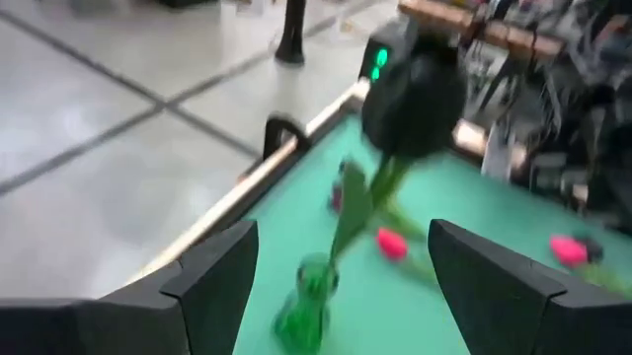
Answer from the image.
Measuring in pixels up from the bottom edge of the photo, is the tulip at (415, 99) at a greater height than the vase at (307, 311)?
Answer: yes
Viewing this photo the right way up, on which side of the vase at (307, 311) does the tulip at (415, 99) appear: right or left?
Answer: right
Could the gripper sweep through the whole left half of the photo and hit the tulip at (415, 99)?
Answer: no
